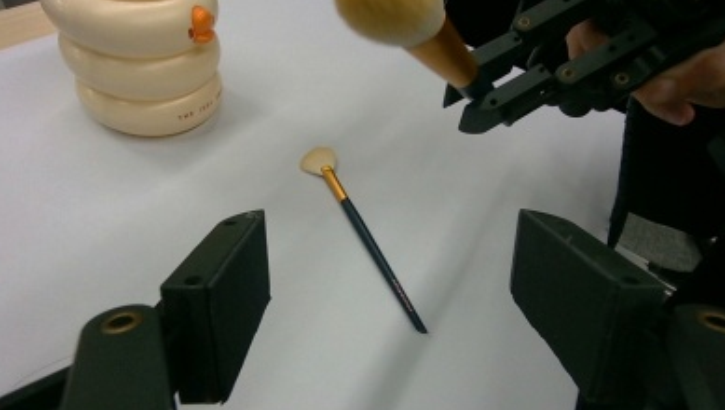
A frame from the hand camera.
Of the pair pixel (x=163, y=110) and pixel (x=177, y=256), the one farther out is pixel (x=163, y=110).
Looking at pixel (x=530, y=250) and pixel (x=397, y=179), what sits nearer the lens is pixel (x=530, y=250).
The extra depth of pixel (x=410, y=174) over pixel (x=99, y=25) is 4.1in.
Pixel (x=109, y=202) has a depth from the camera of 10.1in.
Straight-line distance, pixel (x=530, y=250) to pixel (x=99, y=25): 10.2in.
